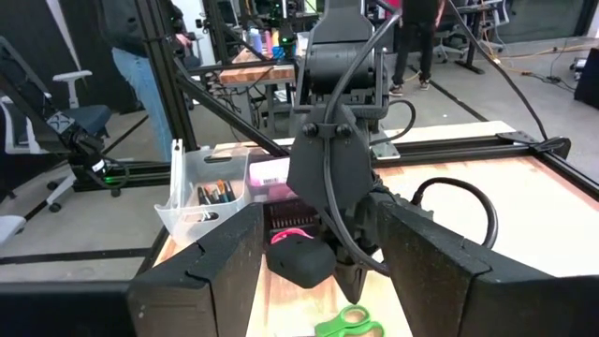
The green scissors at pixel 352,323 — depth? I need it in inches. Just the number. 14.1
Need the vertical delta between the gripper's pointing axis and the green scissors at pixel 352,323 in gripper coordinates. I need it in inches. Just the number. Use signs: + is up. -9.6
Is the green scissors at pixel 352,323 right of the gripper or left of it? right
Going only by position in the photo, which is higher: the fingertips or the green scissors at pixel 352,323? the fingertips
